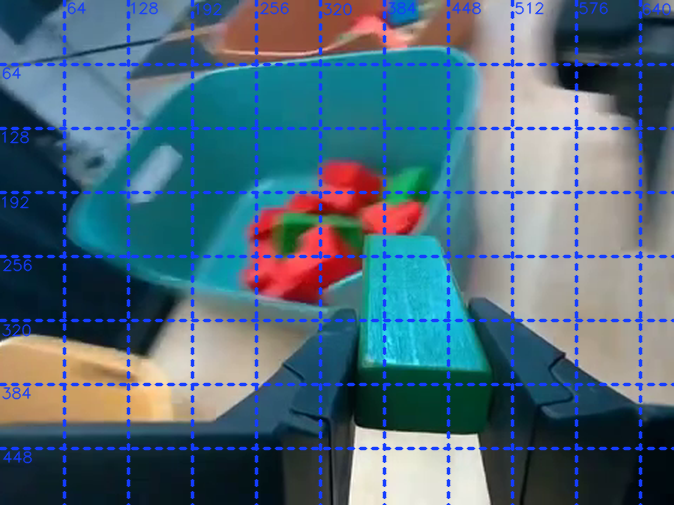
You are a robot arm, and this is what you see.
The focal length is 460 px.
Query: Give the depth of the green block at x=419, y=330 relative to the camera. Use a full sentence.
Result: Along the camera's viewing axis, the green block at x=419, y=330 is 8.9 cm out.
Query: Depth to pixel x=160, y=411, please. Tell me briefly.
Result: Along the camera's viewing axis, pixel x=160, y=411 is 21.0 cm out.
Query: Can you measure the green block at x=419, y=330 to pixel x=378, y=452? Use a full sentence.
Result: A straight line from the green block at x=419, y=330 to pixel x=378, y=452 would be 21.3 cm long.
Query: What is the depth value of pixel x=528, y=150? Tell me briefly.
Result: Pixel x=528, y=150 is at a depth of 37.2 cm.
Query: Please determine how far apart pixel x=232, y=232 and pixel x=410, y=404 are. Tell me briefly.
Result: The distance of pixel x=232, y=232 from pixel x=410, y=404 is about 38.8 cm.
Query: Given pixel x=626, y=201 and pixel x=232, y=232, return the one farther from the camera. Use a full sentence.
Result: Comparing pixel x=232, y=232 and pixel x=626, y=201, the more distant object is pixel x=232, y=232.
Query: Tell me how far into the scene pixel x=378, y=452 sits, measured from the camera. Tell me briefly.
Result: The z-distance from the camera to pixel x=378, y=452 is 27.4 cm.
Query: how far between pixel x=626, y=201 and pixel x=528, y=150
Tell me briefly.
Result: From pixel x=626, y=201 to pixel x=528, y=150 it is 9.0 cm.
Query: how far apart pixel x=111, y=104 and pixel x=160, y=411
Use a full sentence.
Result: Taking depth into account, pixel x=111, y=104 and pixel x=160, y=411 are 325.9 cm apart.
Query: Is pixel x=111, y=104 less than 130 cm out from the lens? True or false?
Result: False.
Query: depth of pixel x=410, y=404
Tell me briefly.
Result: The photo places pixel x=410, y=404 at a depth of 8.1 cm.
